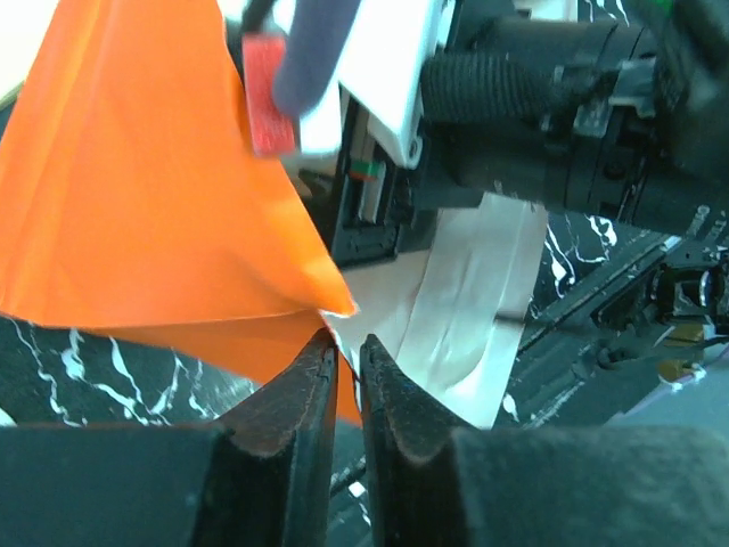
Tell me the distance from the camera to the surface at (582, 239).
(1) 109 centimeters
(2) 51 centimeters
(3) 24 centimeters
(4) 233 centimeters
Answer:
(2) 51 centimeters
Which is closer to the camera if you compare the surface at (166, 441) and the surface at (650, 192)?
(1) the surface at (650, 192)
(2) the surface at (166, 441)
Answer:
(2) the surface at (166, 441)
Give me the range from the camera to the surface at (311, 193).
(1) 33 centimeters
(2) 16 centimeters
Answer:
(2) 16 centimeters
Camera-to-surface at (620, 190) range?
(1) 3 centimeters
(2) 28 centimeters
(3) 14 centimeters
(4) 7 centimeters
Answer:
(3) 14 centimeters
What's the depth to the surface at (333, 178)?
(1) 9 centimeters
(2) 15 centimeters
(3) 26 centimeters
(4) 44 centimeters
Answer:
(2) 15 centimeters
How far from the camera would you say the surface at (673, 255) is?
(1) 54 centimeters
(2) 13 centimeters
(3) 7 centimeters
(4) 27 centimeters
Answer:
(1) 54 centimeters
